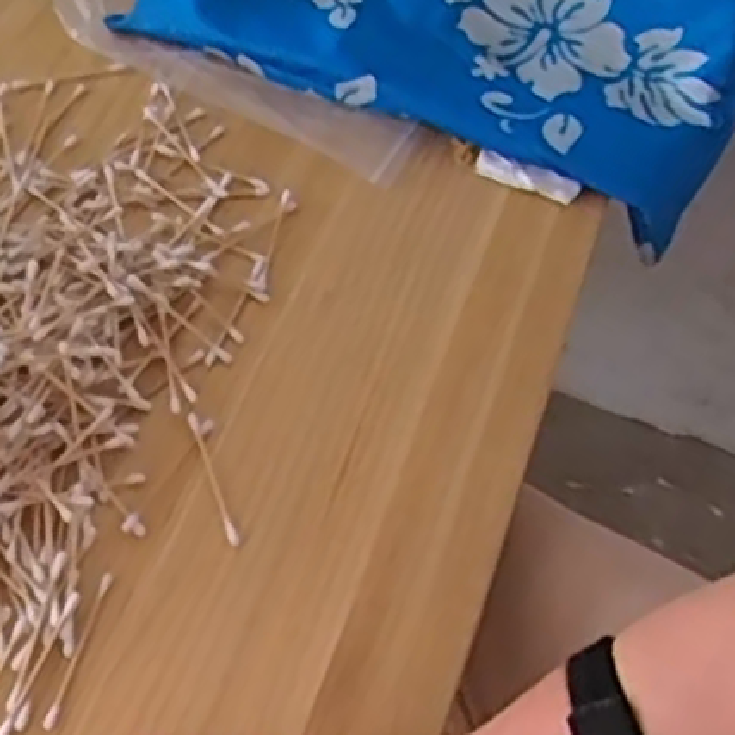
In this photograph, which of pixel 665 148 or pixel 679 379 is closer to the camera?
pixel 665 148

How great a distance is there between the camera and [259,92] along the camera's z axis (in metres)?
0.616

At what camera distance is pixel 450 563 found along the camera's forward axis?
523 millimetres

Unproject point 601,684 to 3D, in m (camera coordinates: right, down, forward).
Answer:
(0.082, 0.110, 0.401)

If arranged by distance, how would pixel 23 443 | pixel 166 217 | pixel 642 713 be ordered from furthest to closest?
pixel 166 217 → pixel 23 443 → pixel 642 713

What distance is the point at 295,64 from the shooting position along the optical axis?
606 mm

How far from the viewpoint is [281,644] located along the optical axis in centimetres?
50.1

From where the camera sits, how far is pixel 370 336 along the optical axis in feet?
1.856

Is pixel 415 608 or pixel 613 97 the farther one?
pixel 613 97

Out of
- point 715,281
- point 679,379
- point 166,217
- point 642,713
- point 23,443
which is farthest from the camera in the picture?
point 679,379

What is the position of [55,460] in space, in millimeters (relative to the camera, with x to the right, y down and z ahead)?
(-147, 43, 509)

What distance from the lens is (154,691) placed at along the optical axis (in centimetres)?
48.7

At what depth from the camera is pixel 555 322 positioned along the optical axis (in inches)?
22.59

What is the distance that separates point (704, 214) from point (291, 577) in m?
0.409

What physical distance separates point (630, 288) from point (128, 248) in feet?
1.412

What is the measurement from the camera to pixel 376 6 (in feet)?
2.027

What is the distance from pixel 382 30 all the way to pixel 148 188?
16.7 cm

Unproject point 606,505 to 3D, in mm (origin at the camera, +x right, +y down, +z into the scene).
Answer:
(207, 117, 972)

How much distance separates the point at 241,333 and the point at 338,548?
0.120 m

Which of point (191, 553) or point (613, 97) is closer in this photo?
point (191, 553)

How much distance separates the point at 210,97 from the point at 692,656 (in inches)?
15.57

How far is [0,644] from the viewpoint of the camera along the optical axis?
480mm

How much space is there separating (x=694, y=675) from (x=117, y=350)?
0.991 ft
